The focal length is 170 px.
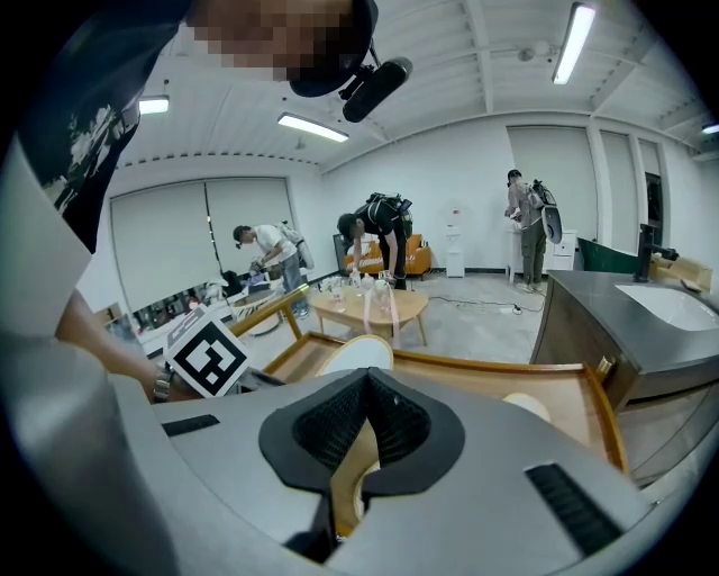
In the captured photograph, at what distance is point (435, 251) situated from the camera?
305.3 cm

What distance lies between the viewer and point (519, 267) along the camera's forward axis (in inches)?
78.48

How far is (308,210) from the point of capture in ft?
11.90

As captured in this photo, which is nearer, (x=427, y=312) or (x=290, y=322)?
(x=290, y=322)

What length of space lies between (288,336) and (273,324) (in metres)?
0.38

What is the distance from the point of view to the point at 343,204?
3.81 meters

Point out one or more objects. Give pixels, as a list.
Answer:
- sink (663, 303)

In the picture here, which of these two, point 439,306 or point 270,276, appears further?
point 270,276

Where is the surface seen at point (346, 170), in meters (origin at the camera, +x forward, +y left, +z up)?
(3.436, 0.511, 2.714)

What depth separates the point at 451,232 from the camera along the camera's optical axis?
251.2 cm

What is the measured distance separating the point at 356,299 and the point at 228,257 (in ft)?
9.70

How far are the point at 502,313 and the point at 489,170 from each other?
89.33 inches

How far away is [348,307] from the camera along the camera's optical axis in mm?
1158

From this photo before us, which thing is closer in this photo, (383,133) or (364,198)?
(383,133)

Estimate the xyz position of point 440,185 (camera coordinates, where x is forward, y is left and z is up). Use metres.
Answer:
(2.563, -1.248, 1.798)

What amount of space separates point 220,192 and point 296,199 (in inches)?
61.01

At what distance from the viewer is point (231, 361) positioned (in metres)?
0.13

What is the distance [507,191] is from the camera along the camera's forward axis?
2011 millimetres
